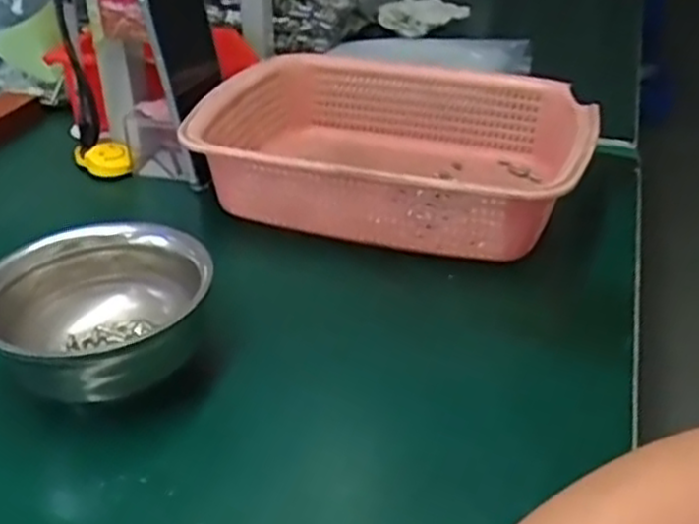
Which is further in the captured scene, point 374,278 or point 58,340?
point 374,278

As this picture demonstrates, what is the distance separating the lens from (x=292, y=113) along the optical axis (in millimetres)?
714

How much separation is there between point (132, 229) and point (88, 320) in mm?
60

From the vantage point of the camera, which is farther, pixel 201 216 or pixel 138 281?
pixel 201 216

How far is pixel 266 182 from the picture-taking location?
0.552 meters

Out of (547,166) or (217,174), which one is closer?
(217,174)

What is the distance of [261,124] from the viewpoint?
2.377 feet

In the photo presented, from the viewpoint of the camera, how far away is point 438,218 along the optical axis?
52.8 cm

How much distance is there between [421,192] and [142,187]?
29.8 centimetres

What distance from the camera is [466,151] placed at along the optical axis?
700 mm

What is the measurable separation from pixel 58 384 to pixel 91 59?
14.77 inches

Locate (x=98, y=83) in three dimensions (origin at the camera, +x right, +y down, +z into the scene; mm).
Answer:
(-222, -158, 683)

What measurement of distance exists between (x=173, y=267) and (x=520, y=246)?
0.769ft

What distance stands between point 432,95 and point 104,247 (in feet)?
1.098

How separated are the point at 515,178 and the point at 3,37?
0.534 meters

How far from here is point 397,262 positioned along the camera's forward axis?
0.566 m

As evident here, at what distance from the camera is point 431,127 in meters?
0.699

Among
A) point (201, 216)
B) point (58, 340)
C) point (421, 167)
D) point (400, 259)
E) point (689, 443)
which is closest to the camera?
point (689, 443)

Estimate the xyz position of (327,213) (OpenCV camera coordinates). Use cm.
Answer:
(-1.5, -3.4, 55.5)

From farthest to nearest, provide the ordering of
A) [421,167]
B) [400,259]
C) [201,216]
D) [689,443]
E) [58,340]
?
[421,167], [201,216], [400,259], [58,340], [689,443]

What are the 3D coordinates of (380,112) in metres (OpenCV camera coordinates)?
(0.028, -0.135, 0.698)

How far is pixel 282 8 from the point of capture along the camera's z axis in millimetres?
917

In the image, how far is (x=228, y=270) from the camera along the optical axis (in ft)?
1.979
